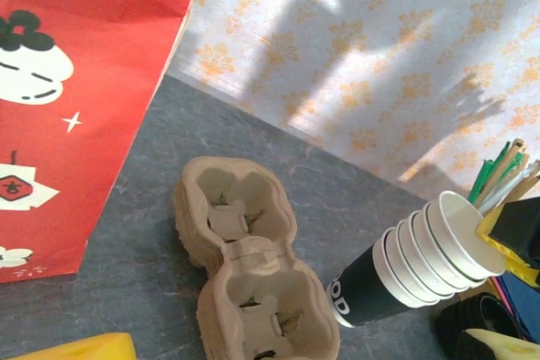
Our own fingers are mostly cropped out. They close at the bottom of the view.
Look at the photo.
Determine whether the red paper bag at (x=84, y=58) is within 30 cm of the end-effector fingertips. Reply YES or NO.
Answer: YES
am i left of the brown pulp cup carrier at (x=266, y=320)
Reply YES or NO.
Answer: NO
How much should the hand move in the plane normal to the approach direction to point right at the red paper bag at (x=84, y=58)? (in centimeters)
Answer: left: 8.2 cm, up: 6.7 cm
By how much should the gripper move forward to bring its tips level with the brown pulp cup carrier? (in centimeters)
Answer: 18.1 cm
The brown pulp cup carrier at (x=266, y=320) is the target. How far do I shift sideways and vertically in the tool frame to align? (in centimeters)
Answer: left: 2.4 cm, down: 15.3 cm
